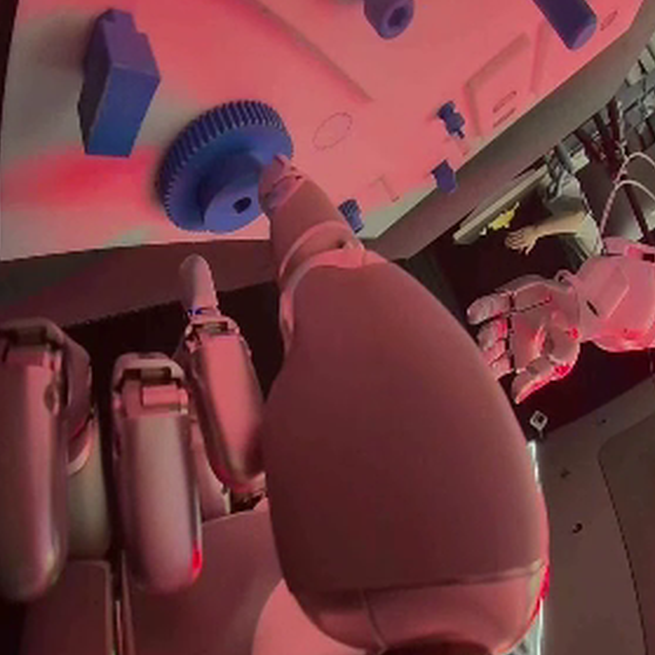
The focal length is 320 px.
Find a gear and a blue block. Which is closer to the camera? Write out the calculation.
Gear: pixel (221, 167), depth ≈ 11.5 cm
Blue block: pixel (116, 78), depth ≈ 5.3 cm
Depths: 5.3 < 11.5
Answer: blue block
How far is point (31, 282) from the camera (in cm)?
13.2
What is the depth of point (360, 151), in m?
0.187
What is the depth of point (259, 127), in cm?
11.1
